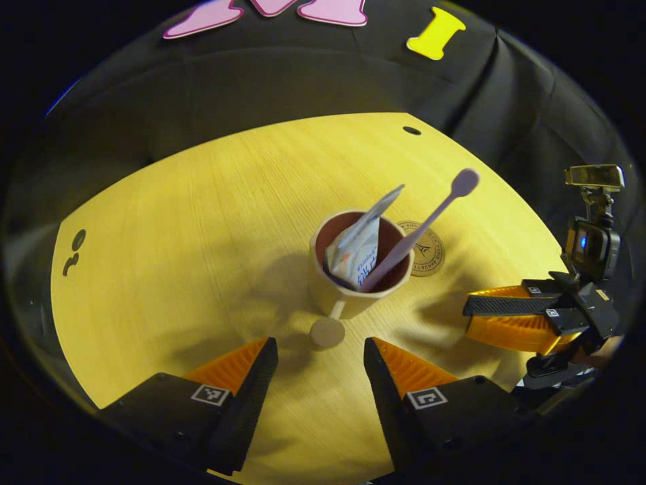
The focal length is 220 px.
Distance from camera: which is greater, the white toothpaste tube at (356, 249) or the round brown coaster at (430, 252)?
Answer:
That would be the round brown coaster.
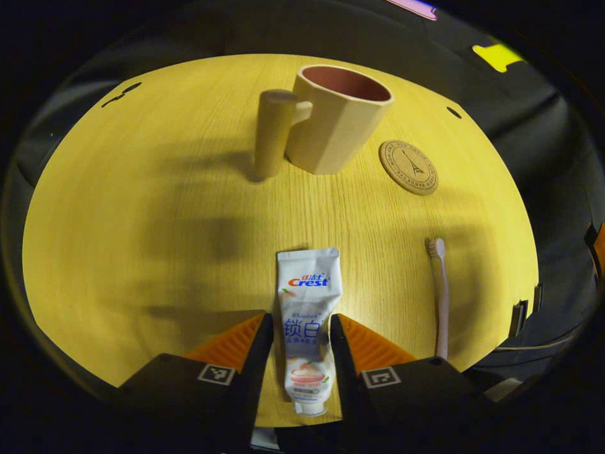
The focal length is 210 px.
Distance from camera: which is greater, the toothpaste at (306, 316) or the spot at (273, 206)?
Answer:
That would be the spot at (273, 206).
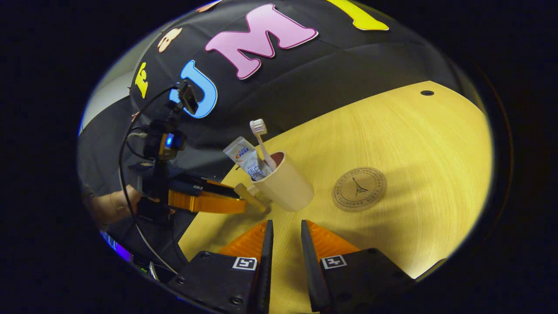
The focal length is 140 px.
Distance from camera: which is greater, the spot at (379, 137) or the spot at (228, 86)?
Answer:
That would be the spot at (228, 86).
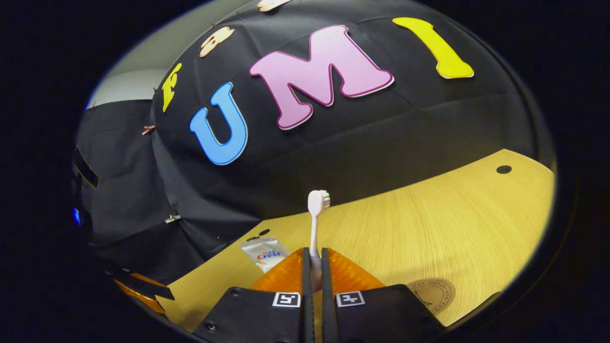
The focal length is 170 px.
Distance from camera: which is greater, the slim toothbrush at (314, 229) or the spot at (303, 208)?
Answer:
That would be the spot at (303, 208).
